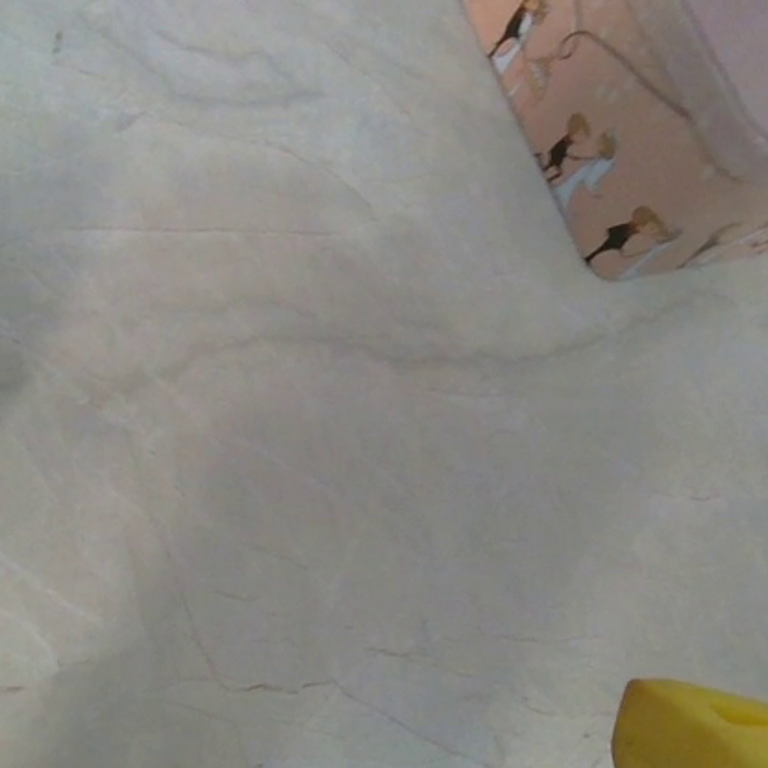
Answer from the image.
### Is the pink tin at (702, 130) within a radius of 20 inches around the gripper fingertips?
yes

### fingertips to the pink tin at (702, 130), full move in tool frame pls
right by 5.8 inches / up by 2.4 inches / forward by 8.1 inches

